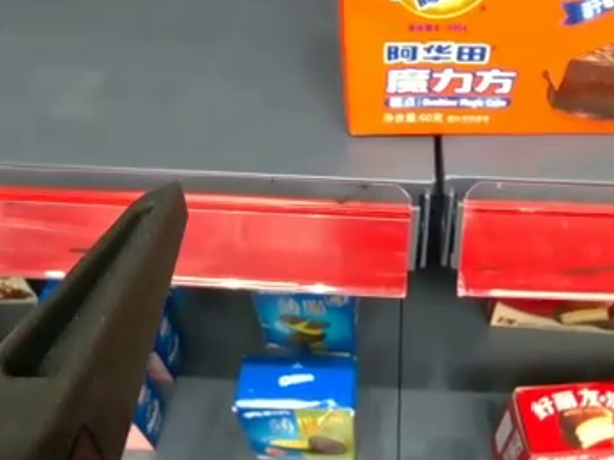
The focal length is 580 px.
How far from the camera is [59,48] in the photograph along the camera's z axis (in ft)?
0.96

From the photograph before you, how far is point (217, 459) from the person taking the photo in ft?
1.84

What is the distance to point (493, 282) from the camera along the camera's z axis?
0.732ft

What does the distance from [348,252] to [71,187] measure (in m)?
0.12

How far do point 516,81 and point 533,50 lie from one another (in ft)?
0.05

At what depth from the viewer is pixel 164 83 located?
27.1 cm

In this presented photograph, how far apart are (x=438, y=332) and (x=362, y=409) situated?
116 mm

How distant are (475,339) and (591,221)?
0.42 m

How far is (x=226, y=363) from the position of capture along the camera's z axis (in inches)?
24.21

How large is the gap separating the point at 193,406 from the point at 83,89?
39.9 centimetres

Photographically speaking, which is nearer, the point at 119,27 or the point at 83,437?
the point at 83,437

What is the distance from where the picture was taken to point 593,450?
43.9 cm

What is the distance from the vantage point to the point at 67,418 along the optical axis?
0.08 metres

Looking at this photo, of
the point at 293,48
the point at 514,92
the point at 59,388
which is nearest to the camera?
the point at 59,388

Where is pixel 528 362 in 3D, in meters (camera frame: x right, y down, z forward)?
(0.230, 0.138, 0.587)

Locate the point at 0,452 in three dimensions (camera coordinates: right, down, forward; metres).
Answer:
(-0.034, 0.025, 0.070)

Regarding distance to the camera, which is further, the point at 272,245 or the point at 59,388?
the point at 272,245

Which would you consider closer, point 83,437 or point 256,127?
point 83,437

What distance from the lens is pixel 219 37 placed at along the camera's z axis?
29.0 cm

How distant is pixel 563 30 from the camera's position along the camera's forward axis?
193 millimetres

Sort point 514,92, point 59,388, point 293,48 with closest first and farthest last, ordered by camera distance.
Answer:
point 59,388
point 514,92
point 293,48

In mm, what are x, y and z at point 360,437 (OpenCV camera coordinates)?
(53, 201, 563)

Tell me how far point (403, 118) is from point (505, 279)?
75mm
